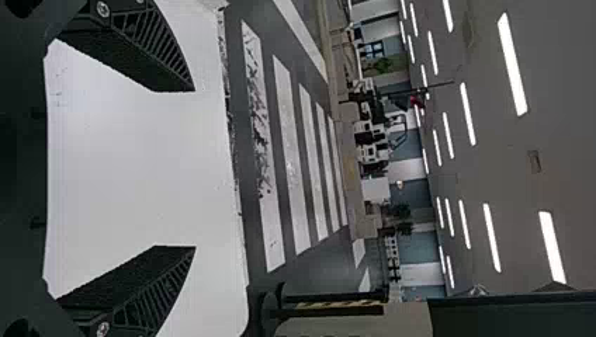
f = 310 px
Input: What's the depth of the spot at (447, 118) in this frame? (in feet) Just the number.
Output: 26.5
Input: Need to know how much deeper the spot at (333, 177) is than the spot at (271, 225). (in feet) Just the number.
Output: 9.8
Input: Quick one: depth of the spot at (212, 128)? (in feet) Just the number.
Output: 2.2
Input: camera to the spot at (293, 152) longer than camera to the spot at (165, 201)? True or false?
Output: true
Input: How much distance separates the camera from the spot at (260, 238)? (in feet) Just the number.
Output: 8.2
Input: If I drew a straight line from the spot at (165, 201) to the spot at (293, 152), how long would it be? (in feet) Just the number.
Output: 10.4
